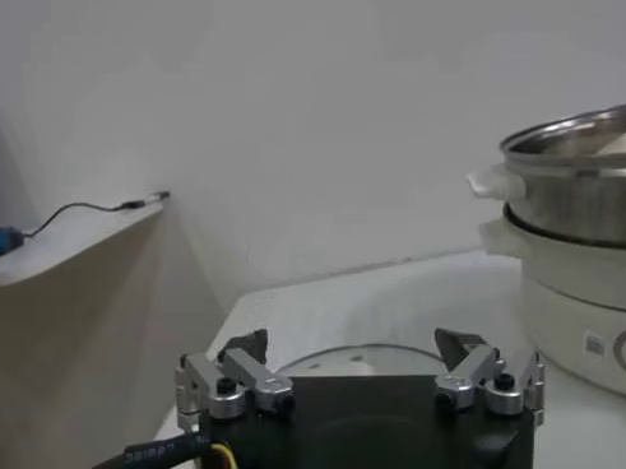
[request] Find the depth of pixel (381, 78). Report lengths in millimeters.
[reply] About 674 millimeters
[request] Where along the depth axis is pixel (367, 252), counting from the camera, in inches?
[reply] About 30.0 inches
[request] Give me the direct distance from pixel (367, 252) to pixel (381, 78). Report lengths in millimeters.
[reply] About 299 millimeters
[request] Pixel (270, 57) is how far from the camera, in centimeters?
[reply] About 68.1 centimeters
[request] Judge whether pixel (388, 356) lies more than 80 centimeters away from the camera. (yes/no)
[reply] No
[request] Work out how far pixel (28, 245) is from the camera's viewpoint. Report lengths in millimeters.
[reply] About 583 millimeters
